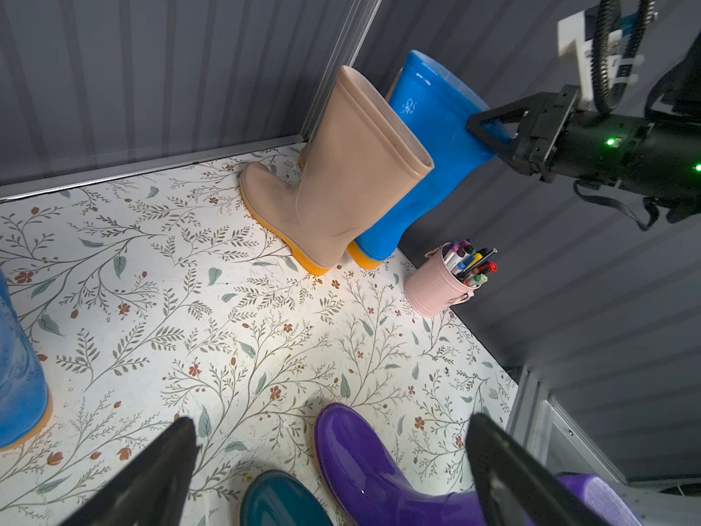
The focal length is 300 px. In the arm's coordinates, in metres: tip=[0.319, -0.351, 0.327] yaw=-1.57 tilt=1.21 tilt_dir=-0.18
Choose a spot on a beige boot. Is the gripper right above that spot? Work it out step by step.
Beige boot: at (369, 159)
Where the gripper would land: (204, 495)
Offset right in the picture ≈ 0.087 m
Offset up in the picture ≈ 0.300 m
Picture right, in the arm's axes = (cos(yaw), sin(yaw)) = (cos(-1.57), sin(-1.57)) = (0.001, -1.000)
Picture up, in the arm's axes = (-sin(yaw), cos(yaw)) = (1.000, 0.001)
Move = offset right * picture right + offset up * picture up = 0.087 * (0.001, -1.000) + 0.300 * (1.000, 0.001) = (0.300, -0.087) m
Goal = tip + move = (0.319, -0.351) + (0.300, -0.087) = (0.619, -0.438) m
Distance to move = sqrt(0.300^2 + (-0.087)^2) = 0.312 m
Lined up (within 0.02 m)? 0.312 >= 0.02, so no
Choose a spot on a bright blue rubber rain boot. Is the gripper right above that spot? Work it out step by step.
Bright blue rubber rain boot: at (433, 102)
Where the gripper would land: (204, 495)
Offset right in the picture ≈ 0.144 m
Offset up in the picture ≈ 0.358 m
Picture right, in the arm's axes = (cos(yaw), sin(yaw)) = (cos(-1.57), sin(-1.57)) = (0.001, -1.000)
Picture up, in the arm's axes = (-sin(yaw), cos(yaw)) = (1.000, 0.001)
Move = offset right * picture right + offset up * picture up = 0.144 * (0.001, -1.000) + 0.358 * (1.000, 0.001) = (0.358, -0.144) m
Goal = tip + move = (0.319, -0.351) + (0.358, -0.144) = (0.677, -0.495) m
Distance to move = sqrt(0.358^2 + (-0.144)^2) = 0.386 m
Lined up (within 0.02 m)? 0.386 >= 0.02, so no
